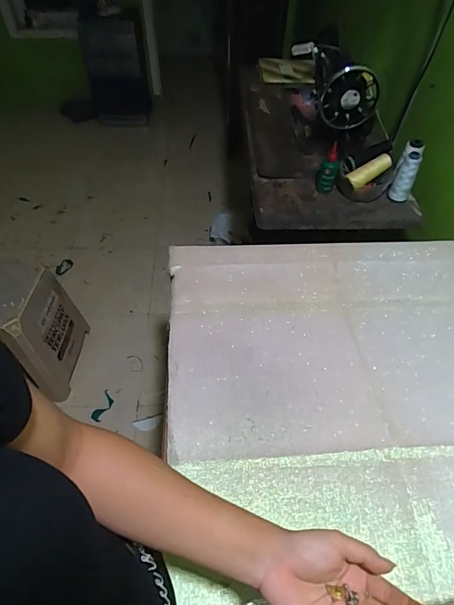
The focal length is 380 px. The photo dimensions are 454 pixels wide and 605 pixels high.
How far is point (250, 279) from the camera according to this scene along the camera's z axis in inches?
29.66

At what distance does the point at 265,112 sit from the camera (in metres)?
1.133

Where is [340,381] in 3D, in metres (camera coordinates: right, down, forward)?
(0.184, 0.127, 0.622)

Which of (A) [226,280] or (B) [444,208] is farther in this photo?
(B) [444,208]

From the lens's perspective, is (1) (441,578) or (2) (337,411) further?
(2) (337,411)

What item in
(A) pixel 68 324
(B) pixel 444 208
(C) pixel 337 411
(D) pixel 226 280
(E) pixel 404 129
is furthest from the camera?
(A) pixel 68 324

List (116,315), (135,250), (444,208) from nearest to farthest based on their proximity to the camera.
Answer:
(444,208) < (116,315) < (135,250)

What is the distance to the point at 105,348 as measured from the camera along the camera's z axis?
5.093ft

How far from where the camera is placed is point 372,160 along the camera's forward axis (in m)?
0.896

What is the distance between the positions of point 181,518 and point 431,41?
115.2 centimetres

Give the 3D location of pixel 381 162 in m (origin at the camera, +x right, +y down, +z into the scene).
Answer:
(0.359, -0.325, 0.894)

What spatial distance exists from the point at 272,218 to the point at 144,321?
0.944 meters

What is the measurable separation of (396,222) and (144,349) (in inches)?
40.88

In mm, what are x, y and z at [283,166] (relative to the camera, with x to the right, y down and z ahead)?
(155, -374, 1057)

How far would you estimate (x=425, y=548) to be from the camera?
18.70 inches

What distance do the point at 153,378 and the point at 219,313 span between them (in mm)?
830

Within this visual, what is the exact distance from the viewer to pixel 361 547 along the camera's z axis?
32.7 centimetres

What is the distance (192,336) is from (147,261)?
4.145ft

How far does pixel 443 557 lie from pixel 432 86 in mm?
986

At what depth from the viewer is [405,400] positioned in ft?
1.975

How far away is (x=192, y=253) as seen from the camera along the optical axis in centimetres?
79.0

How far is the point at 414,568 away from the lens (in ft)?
1.512

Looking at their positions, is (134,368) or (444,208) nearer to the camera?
(444,208)
